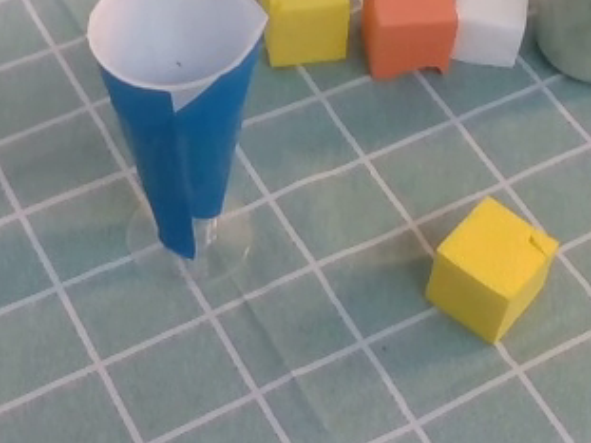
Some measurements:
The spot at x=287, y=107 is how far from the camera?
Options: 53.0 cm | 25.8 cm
53.0 cm
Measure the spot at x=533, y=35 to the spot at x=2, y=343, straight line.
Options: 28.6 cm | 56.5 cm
28.6 cm
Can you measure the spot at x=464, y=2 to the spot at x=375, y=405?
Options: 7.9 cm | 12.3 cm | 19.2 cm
19.2 cm
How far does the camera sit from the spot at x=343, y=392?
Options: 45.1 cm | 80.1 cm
45.1 cm
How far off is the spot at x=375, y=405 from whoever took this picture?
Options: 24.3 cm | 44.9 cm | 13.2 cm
44.9 cm
